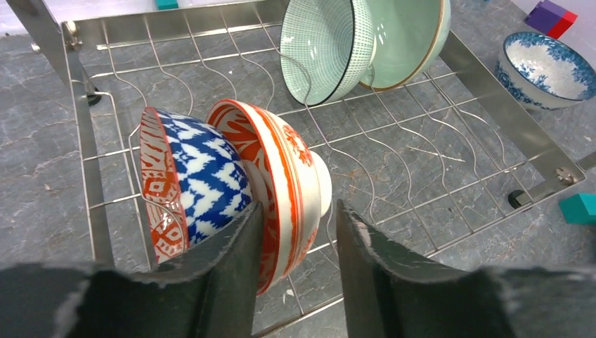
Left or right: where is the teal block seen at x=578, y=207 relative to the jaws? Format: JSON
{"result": "right"}
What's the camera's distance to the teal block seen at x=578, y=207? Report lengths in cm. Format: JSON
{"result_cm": 31.2}
